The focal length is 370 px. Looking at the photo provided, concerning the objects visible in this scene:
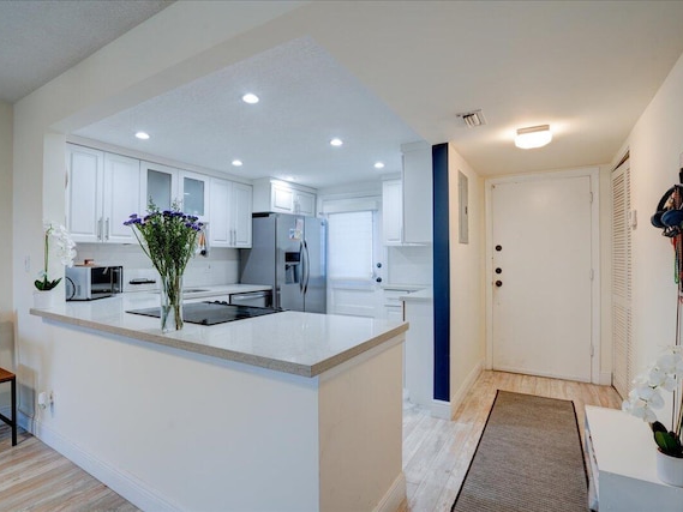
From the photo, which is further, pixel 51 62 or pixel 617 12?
pixel 51 62

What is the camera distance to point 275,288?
15.2ft

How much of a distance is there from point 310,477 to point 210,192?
3752 millimetres

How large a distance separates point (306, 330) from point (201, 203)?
3107mm

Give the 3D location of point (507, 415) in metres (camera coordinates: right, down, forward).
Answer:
(1.29, 1.24, 2.85)

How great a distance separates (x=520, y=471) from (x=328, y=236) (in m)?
3.81

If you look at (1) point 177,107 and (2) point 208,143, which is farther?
(2) point 208,143

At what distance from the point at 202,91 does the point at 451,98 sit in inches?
60.4

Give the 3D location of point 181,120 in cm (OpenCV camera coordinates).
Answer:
(-122, -104, 285)

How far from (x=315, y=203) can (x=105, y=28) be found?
12.1 ft

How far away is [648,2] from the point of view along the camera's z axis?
1.25 meters

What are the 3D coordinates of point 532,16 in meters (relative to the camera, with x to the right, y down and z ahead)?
(0.70, -0.88, 1.33)

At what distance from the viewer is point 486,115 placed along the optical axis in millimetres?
2275

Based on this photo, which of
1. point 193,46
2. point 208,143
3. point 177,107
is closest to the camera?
point 193,46

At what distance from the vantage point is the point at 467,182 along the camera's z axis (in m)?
3.35

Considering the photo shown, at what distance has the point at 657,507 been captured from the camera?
4.51 feet

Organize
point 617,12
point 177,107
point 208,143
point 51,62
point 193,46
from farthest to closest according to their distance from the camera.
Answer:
point 208,143
point 177,107
point 51,62
point 193,46
point 617,12

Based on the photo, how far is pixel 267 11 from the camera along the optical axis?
1.35m

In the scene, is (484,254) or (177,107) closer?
(177,107)

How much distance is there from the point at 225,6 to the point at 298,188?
3653 mm

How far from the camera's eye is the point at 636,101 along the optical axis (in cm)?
204

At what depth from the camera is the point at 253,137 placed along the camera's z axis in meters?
3.20

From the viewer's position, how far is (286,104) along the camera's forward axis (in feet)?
8.31
